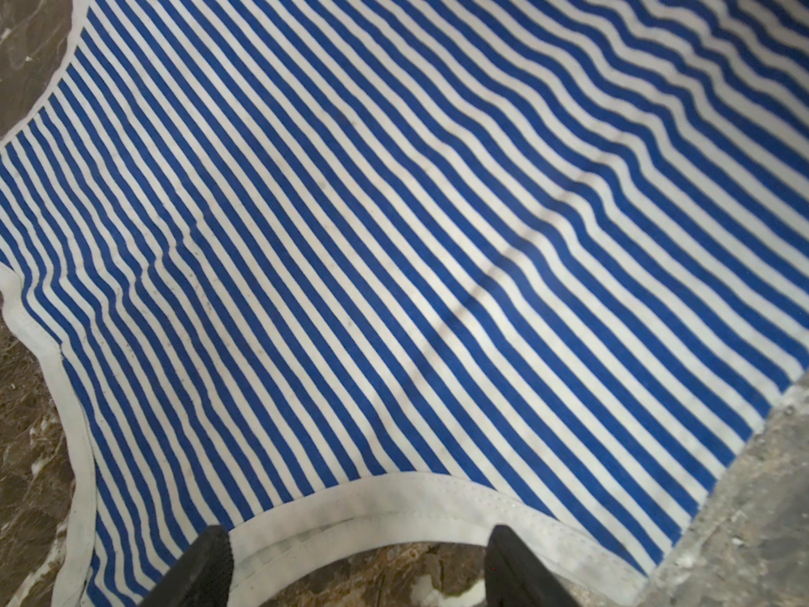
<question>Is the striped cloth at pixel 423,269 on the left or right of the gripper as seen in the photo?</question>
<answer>right</answer>
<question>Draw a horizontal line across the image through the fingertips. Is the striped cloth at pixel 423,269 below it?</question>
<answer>no</answer>
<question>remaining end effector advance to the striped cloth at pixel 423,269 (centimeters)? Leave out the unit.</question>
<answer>8.8</answer>
